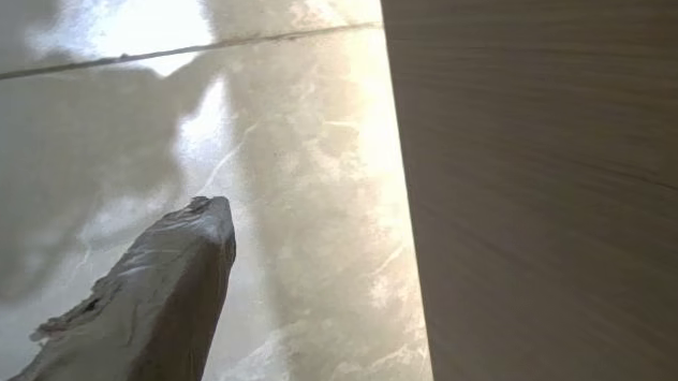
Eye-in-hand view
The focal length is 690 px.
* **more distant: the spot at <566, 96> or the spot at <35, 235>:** The spot at <35, 235>.
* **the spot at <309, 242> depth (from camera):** 605mm.
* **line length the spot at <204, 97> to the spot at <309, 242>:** 144mm.
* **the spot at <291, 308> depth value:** 612mm.
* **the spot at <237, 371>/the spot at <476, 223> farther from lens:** The spot at <237, 371>.
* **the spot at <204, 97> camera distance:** 562mm.
